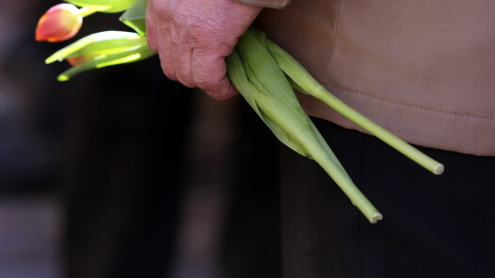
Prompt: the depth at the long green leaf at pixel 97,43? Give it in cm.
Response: Around 110.8 centimeters

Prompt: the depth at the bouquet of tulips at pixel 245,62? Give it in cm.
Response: Around 103.7 centimeters

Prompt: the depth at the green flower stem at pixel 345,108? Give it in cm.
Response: Around 97.2 centimeters

